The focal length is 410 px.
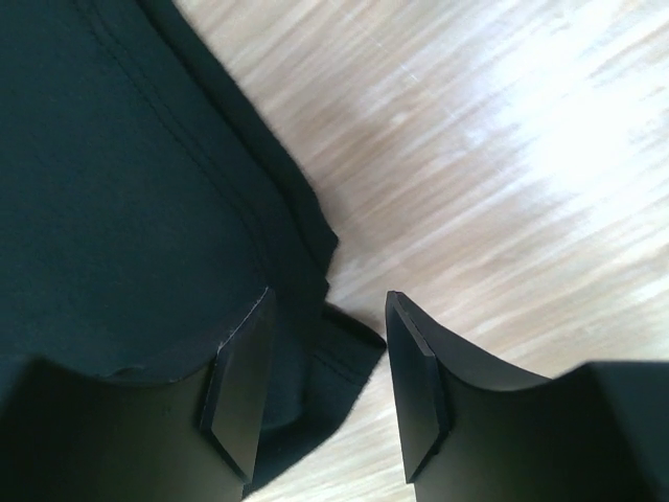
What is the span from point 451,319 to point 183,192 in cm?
12.1

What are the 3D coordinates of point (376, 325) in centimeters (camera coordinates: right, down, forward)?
(1.8, 3.2, 17.6)

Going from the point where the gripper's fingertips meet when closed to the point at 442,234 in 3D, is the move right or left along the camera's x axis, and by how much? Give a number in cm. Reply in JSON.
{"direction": "right", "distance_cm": 4.4}

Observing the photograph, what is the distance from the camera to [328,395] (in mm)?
189

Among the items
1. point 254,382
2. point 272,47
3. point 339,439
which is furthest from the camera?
point 339,439

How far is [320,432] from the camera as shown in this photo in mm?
195

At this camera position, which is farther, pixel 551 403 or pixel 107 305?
pixel 107 305

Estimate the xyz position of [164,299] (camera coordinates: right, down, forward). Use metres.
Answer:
(-0.078, 0.022, 0.186)

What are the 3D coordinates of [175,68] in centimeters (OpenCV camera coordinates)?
(-5.8, -6.6, 14.7)

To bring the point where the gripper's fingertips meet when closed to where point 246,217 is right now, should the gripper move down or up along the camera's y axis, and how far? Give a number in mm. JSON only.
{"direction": "up", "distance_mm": 31}

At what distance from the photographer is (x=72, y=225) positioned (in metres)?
0.18

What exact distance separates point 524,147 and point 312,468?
0.608ft

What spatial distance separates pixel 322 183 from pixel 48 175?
0.377ft

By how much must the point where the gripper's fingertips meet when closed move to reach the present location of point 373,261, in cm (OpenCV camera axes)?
(1.8, -1.3, 1.6)

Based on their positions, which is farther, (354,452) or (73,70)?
(354,452)

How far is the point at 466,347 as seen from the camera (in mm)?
91

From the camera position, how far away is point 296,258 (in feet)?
0.55

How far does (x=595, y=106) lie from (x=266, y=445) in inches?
7.83

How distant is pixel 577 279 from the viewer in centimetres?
15.5

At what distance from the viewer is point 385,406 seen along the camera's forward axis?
192 mm

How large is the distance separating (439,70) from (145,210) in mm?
126

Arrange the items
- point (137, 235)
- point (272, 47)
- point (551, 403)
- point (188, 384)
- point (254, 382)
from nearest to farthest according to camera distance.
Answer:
point (551, 403), point (188, 384), point (254, 382), point (272, 47), point (137, 235)

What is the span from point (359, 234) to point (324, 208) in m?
0.02

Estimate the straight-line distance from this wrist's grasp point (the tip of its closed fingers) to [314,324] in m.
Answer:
0.03

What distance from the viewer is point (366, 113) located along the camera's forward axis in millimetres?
144

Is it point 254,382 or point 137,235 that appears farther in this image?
point 137,235

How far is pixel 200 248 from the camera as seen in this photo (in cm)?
17.3
